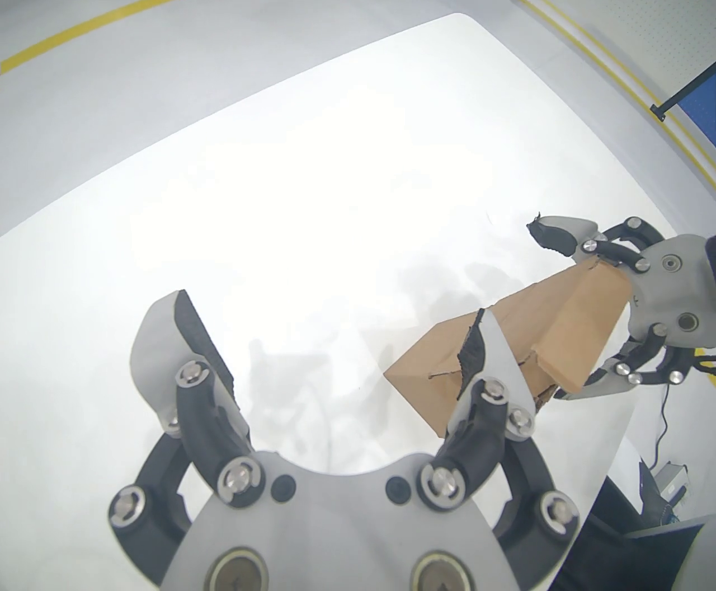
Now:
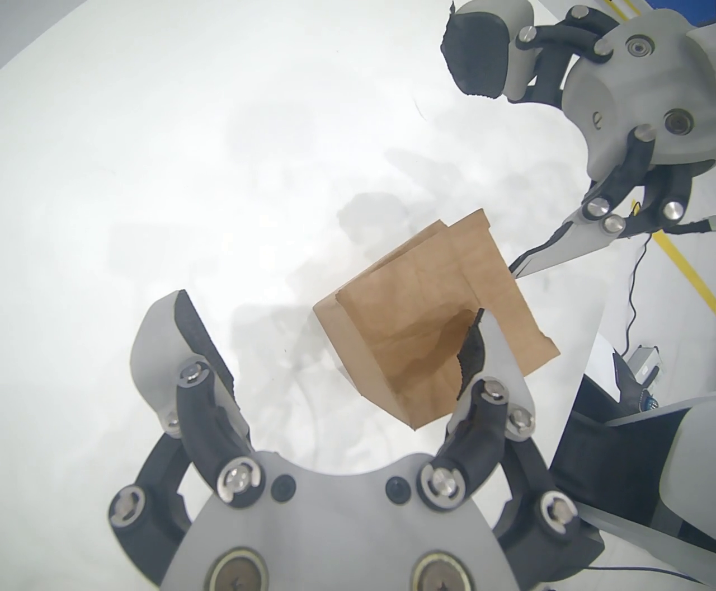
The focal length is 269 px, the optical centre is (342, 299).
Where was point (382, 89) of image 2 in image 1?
[458, 200]
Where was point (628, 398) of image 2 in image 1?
[650, 512]
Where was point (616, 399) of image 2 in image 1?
[638, 511]
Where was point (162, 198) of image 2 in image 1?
[289, 256]
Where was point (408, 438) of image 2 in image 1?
hidden
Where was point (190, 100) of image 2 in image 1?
[320, 189]
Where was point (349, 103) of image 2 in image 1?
[432, 208]
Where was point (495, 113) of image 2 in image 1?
hidden
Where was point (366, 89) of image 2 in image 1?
[445, 199]
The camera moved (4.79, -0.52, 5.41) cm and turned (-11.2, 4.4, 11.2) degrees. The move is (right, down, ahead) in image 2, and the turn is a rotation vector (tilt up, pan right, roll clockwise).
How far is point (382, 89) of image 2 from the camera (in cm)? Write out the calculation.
Same point in image 1: (458, 200)
Lens distortion: too large to triangulate
Depth ~ 25.0 cm
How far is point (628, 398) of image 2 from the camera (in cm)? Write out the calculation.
Same point in image 1: (650, 512)
Lens distortion: too large to triangulate
Depth ~ 59.2 cm
